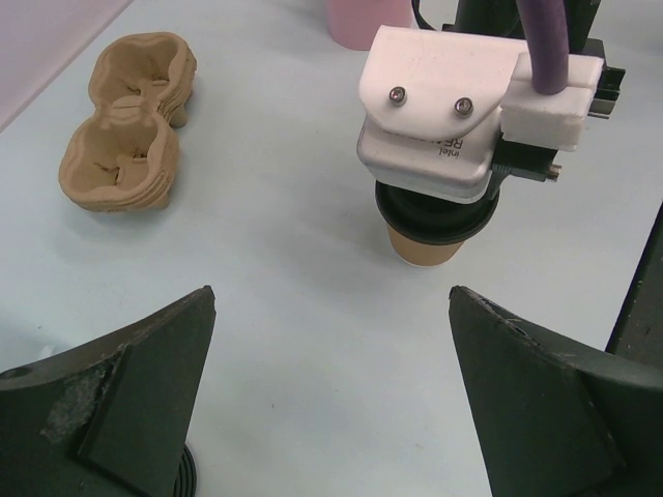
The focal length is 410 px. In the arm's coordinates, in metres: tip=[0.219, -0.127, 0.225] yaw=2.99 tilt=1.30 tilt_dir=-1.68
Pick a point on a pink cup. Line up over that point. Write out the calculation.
Pink cup: at (355, 21)
Spot straight below the gripper: (367, 373)
Offset right in the picture: about 0.003 m
Offset up in the picture: about 0.373 m
Picture right, in the arm's axes = (cos(yaw), sin(yaw)) = (cos(2.99), sin(2.99)) = (-0.989, 0.151)
Picture up, in the arm's axes = (-sin(yaw), cos(yaw)) = (-0.151, -0.989)
Move = offset right * picture right + offset up * picture up = 0.003 * (-0.989, 0.151) + 0.373 * (-0.151, -0.989) = (-0.059, -0.368) m
New position = tip + move = (0.219, -0.127) + (-0.059, -0.368) = (0.160, -0.495) m
Length of the move = sqrt((-0.059)^2 + (-0.368)^2) = 0.373 m
Lined up before the move (within 0.02 m)? 0.373 >= 0.02, so no
